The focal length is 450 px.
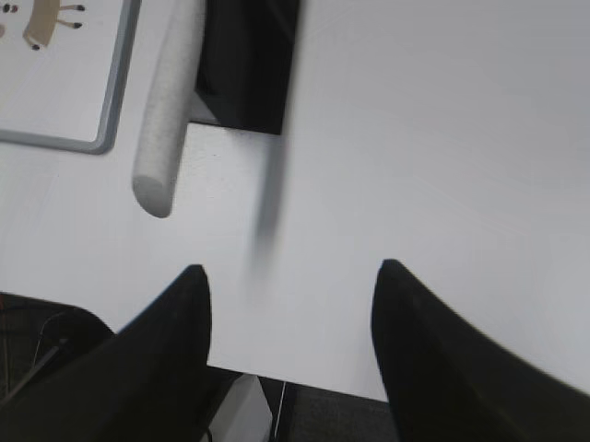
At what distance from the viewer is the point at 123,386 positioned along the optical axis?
2.68 inches

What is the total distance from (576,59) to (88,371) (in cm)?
40.6

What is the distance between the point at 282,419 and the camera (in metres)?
1.025

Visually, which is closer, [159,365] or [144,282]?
[159,365]

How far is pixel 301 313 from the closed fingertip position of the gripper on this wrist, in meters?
0.232

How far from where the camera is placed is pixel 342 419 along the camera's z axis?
3.360 ft

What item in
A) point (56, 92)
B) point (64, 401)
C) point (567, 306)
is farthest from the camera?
point (56, 92)

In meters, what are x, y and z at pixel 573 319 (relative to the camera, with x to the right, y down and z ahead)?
(0.204, 0.085, 0.336)

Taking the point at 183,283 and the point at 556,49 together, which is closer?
the point at 183,283

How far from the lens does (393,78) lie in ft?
1.194

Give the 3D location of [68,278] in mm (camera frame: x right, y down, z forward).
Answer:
(-179, 58, 358)

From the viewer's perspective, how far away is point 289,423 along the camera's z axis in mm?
1028

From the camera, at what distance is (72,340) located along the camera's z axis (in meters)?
0.871

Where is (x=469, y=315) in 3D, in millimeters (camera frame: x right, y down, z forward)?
(129, 83, 340)

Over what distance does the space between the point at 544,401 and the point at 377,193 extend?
11.60 inches

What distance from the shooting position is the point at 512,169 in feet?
1.150

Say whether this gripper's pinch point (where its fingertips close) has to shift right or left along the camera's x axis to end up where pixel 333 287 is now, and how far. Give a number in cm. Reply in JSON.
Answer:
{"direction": "right", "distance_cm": 2.9}

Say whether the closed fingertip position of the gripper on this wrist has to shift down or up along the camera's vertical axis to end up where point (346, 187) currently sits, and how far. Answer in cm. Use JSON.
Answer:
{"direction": "up", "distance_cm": 3.9}

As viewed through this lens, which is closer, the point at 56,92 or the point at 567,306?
the point at 567,306

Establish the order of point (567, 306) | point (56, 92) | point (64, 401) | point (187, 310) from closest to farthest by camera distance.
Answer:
point (64, 401) → point (187, 310) → point (567, 306) → point (56, 92)

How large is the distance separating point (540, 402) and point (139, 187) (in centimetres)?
19.1

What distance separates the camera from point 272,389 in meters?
0.996

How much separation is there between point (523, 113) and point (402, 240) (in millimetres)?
137

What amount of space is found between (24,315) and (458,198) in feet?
3.640

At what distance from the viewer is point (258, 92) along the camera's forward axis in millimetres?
364

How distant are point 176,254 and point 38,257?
110 mm

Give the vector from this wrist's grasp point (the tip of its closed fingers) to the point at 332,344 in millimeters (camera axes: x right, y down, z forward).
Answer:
(28, 81, 221)
